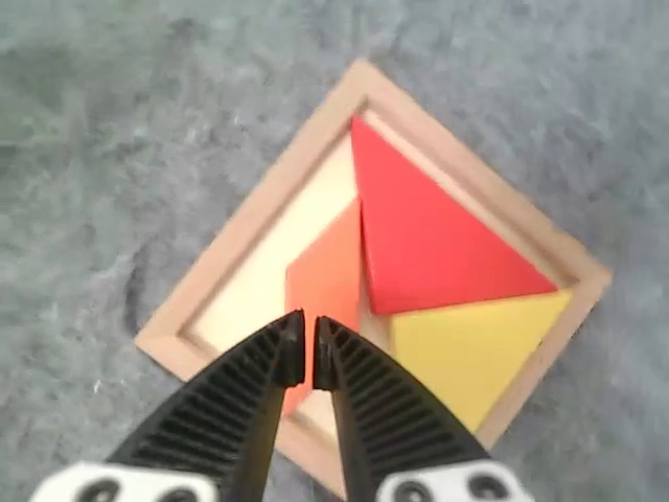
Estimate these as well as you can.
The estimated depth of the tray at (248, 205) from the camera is 16.1 cm.
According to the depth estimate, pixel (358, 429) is 8.8 cm from the camera.
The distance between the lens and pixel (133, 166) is 16.4 cm.
